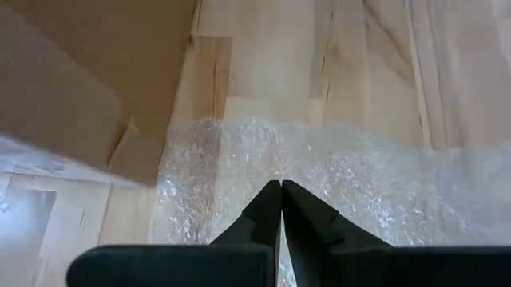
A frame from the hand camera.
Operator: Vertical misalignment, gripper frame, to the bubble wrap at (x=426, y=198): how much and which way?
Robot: Down: 2.5 in.
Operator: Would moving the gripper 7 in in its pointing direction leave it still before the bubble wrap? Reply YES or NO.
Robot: NO.
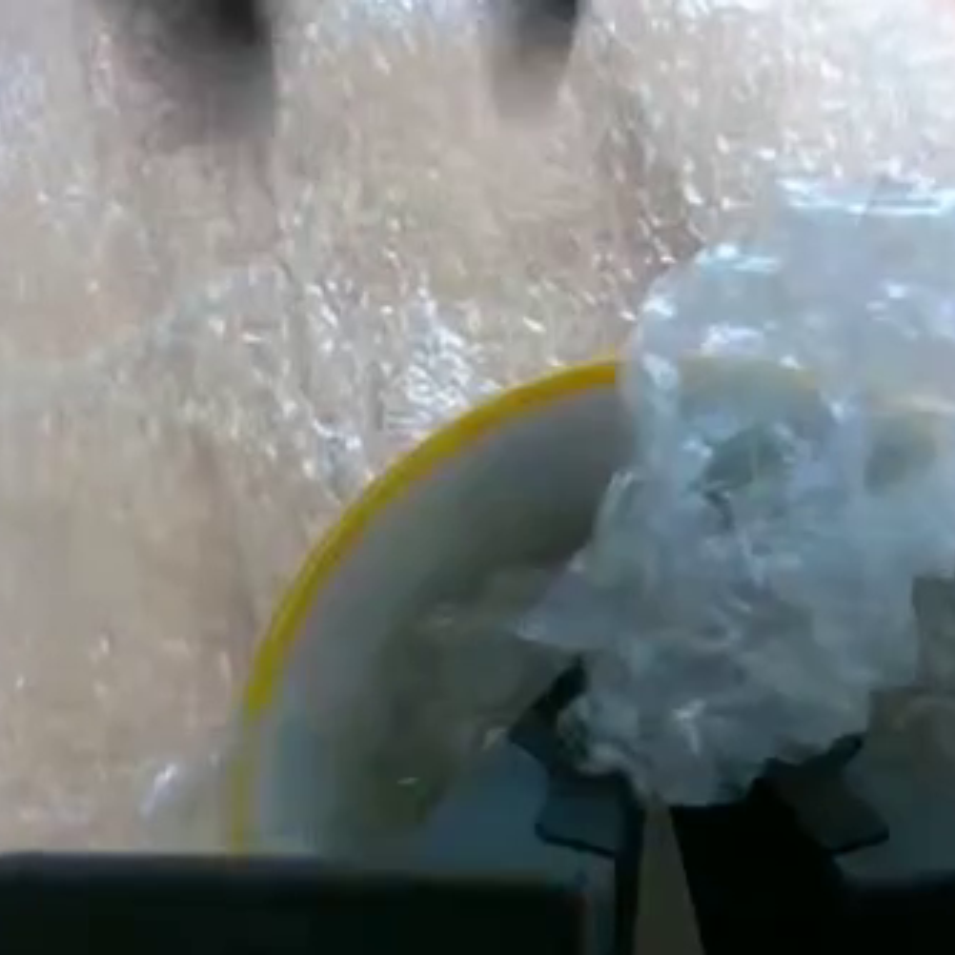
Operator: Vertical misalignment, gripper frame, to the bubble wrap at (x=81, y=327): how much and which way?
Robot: Up: 1.0 in.
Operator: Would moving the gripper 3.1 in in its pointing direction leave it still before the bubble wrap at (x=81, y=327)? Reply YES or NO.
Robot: YES.
